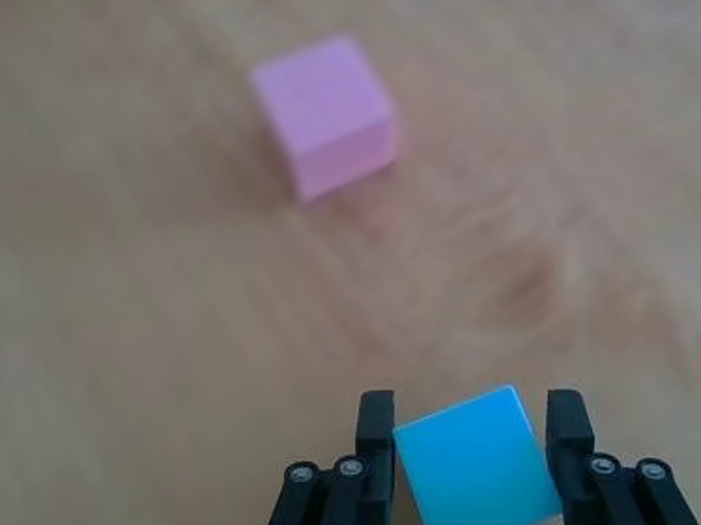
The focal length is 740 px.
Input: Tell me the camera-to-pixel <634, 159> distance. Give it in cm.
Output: 22.4 cm
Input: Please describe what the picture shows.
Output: The picture shows a blue block between two black gripper fingers, with a blurred pink block resting on a wood-grain surface beyond it.
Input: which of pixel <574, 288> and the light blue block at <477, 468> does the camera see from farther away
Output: pixel <574, 288>
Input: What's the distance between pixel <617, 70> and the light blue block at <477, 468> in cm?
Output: 14.5 cm
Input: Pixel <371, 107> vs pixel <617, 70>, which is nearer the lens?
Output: pixel <371, 107>
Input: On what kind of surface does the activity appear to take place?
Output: The activity appears to take place over a light brown surface with a wood-grain pattern.
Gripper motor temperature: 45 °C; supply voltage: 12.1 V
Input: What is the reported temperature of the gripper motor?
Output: The reported gripper motor temperature is 45 °C.
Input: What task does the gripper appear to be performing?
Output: The gripper appears to be grasping or carrying a block, possibly to place or stack it.
